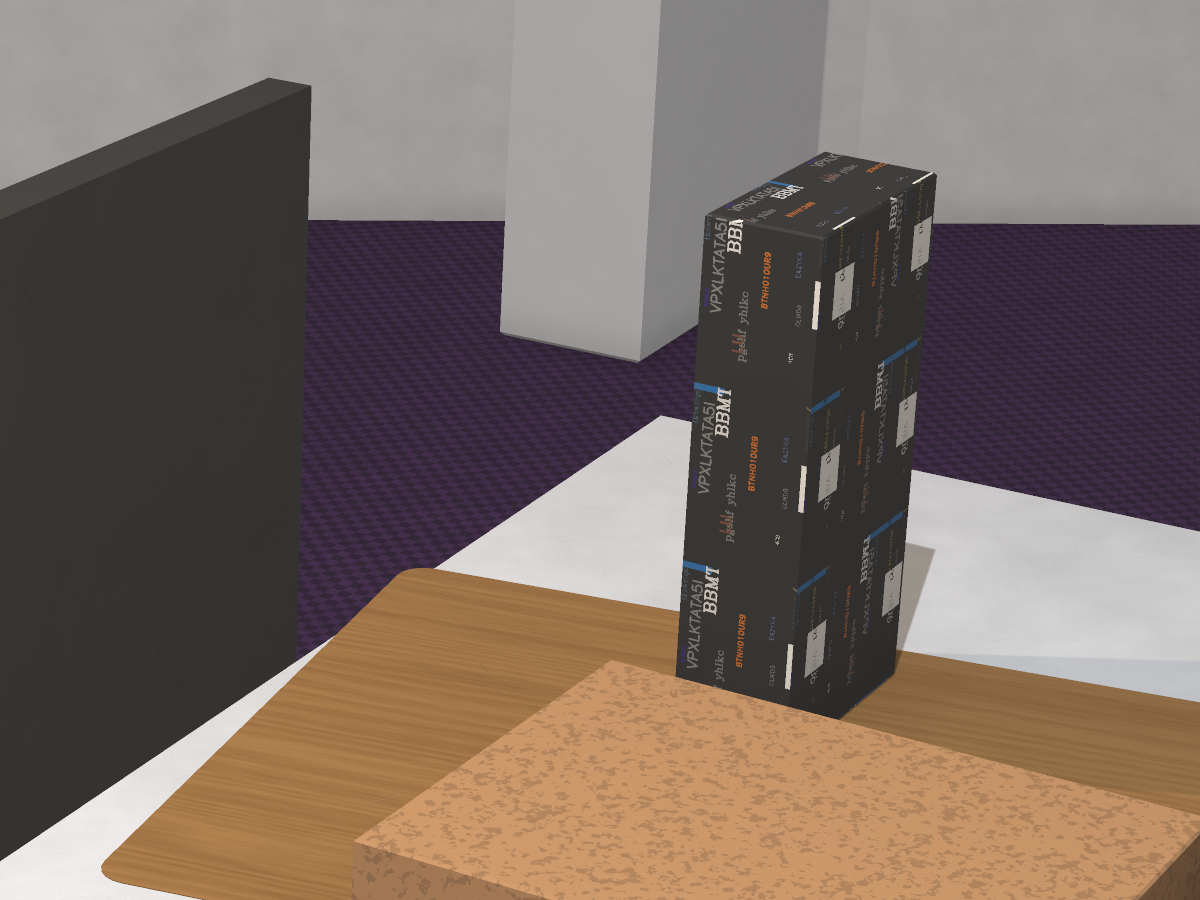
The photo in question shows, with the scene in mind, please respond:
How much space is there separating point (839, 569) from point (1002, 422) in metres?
2.46

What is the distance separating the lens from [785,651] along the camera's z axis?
4.002 ft

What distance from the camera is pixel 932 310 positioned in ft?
13.08

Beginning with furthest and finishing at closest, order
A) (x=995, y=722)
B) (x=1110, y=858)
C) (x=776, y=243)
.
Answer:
(x=995, y=722)
(x=776, y=243)
(x=1110, y=858)

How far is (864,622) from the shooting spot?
1.27 metres

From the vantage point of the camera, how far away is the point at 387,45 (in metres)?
4.11

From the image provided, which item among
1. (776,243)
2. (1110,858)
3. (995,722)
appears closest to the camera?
(1110,858)

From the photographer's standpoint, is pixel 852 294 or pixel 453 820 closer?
pixel 453 820

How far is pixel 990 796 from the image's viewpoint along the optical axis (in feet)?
3.61

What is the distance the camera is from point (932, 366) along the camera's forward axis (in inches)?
150.49

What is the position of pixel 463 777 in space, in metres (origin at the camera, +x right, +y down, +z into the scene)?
(-0.038, 0.092, 1.094)

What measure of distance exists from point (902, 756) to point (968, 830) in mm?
49

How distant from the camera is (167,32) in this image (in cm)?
406.8

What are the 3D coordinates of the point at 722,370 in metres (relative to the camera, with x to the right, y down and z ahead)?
(0.038, -0.024, 1.201)

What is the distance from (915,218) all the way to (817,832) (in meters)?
0.24

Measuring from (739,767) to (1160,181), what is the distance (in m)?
3.26

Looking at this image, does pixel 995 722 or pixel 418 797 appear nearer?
pixel 418 797

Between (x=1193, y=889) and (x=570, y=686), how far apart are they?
0.26 meters

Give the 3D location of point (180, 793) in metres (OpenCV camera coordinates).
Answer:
(-0.128, 0.105, 1.192)

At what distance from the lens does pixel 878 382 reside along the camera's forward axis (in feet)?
4.05

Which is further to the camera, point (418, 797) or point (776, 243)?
point (776, 243)

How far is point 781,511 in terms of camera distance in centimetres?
120.6

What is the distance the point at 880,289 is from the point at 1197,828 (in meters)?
0.22
